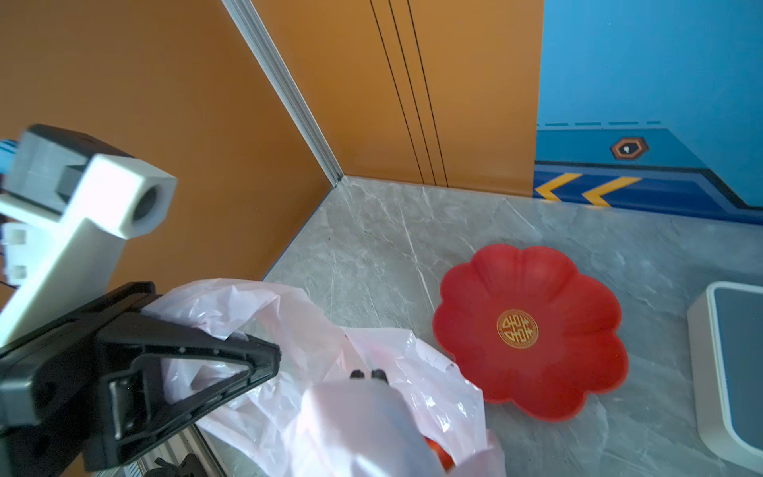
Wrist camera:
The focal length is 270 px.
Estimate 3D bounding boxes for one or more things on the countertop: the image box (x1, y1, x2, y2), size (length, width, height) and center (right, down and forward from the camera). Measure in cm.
- red flower-shaped plate: [433, 244, 628, 422]; [23.9, 23.6, 4.9]; [22.0, 12.3, 43.6] cm

